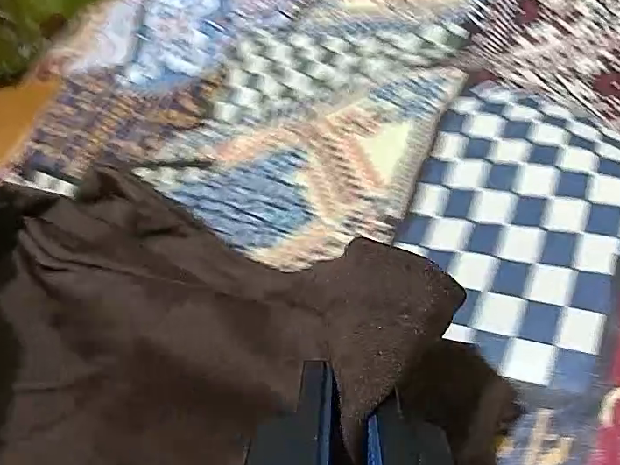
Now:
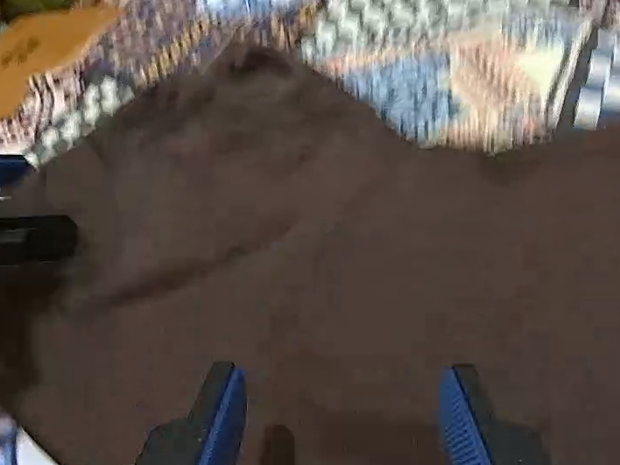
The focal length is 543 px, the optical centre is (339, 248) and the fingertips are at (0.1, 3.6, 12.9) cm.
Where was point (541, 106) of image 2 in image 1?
[383, 201]
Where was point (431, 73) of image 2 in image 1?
[287, 168]
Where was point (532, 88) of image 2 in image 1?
[375, 180]
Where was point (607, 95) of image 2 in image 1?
[459, 173]
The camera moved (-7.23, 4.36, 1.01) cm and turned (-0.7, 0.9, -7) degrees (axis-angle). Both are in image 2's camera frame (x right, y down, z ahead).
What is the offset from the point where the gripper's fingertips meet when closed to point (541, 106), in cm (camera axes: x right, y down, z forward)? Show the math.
Same point in image 1: (383, 201)
Lens distortion: too large to triangulate
Estimated depth ≈ 22.4 cm
Right of the camera ≈ 9.0 cm
Down from the camera ≈ -6.3 cm
Offset = (right, down, depth) - fingertips = (9.0, -6.3, 22.4) - (0.1, 3.6, 12.9) = (8.9, -9.9, 9.5) cm
Between the fingers? no
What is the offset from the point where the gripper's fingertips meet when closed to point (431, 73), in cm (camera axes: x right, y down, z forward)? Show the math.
Same point in image 1: (287, 168)
Lens distortion: small
Corrected for the turn = (287, 168) rotated by (0.7, -0.9, 7) degrees = (289, 155)
Shift in x = 289 - 431 = -142 px
Pixels from centre = 289 - 339 = -50 px
Depth = (focal length · move right - pixels from centre · move ahead) / shift = (543 · (-7.23) - (-50) · 1.01) / (-142) = (-3925.89 - (-50.5)) / (-142) = -3875.39 / (-142) = 27.3 cm
Right of the camera ≈ 4.9 cm
Down from the camera ≈ -9.2 cm
Offset = (right, down, depth) - fingertips = (4.9, -9.2, 27.3) - (0.1, 3.6, 12.9) = (4.8, -12.8, 14.4) cm
Between the fingers? no
